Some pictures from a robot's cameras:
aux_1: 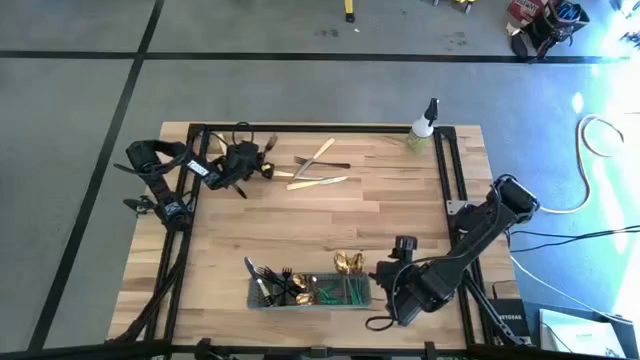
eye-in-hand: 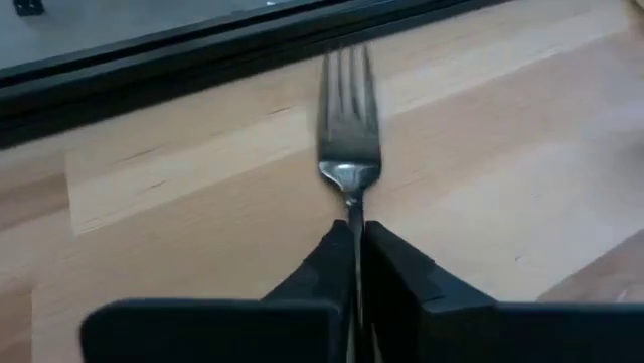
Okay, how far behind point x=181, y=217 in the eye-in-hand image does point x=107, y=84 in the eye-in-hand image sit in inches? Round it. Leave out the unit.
1
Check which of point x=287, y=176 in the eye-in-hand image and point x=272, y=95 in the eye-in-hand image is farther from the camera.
point x=272, y=95 in the eye-in-hand image
